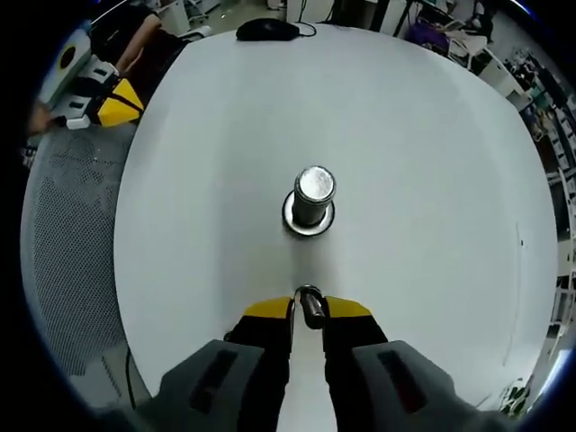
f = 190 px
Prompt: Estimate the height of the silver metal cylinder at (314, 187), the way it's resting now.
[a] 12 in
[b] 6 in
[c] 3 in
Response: c

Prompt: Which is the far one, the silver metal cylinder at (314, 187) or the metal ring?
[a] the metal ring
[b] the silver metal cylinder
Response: a

